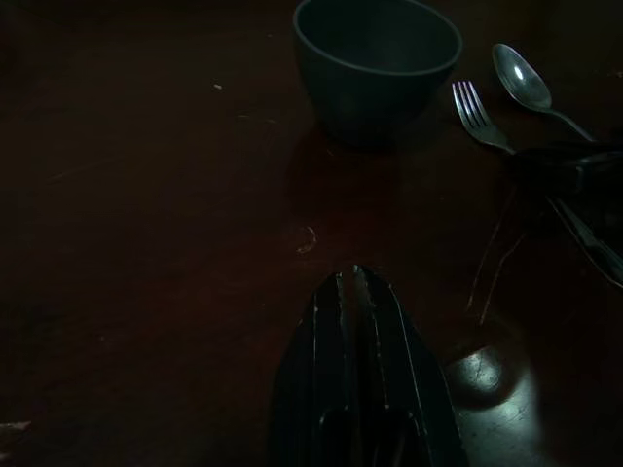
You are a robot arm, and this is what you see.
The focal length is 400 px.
Can you tell me which is farther away, the spot at pixel x=442, y=243 or the spot at pixel x=526, y=435? The spot at pixel x=442, y=243.
How far back from the lens is the spot at pixel x=231, y=312? 7.5 inches.
What's the distance to the spot at pixel x=8, y=267 from the camera position? 7.5 inches.
I want to know how far the spot at pixel x=8, y=267 is from the spot at pixel x=526, y=435. 10.0 inches.
Tell me how far into the scene the spot at pixel x=268, y=129 sits, measured from the camera. 10.8 inches.
Which of the two, the spot at pixel x=7, y=178 or the spot at pixel x=153, y=446, is further from the camera? The spot at pixel x=7, y=178.
